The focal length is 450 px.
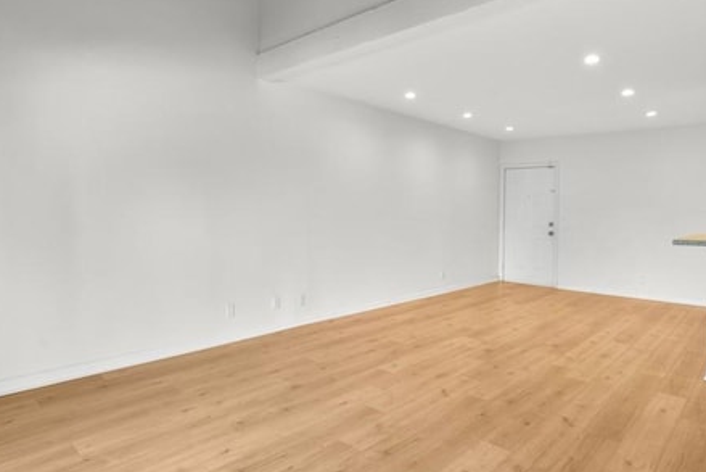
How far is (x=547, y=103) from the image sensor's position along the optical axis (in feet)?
16.9

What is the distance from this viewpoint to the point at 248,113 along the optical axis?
4603mm

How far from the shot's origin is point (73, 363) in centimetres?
376

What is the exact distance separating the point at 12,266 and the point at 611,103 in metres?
5.98

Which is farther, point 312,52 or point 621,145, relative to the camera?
point 621,145

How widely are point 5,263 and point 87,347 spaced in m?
0.87

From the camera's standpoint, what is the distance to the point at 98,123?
12.3ft

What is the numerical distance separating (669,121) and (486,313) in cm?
372

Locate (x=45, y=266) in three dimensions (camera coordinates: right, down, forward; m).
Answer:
(-2.26, 0.21, 3.58)

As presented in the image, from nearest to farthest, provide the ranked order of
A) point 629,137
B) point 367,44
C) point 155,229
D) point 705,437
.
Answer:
point 705,437, point 367,44, point 155,229, point 629,137

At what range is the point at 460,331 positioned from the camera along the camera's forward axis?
16.0 feet

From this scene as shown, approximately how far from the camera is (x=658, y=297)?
20.7ft

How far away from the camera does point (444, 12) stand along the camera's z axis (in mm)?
2822

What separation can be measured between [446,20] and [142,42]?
263 cm

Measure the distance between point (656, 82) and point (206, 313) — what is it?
4.94 meters

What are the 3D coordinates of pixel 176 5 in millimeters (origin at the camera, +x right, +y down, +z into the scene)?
(-1583, -2095, 4081)

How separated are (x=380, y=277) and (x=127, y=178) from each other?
10.7ft

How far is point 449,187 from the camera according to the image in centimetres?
702

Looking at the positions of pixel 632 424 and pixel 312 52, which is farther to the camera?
pixel 312 52

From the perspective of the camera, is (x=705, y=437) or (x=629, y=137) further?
(x=629, y=137)

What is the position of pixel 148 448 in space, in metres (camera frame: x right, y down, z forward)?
(-1.12, 1.17, 2.72)

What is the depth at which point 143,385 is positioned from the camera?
363cm

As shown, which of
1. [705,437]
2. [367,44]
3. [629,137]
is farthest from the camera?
[629,137]
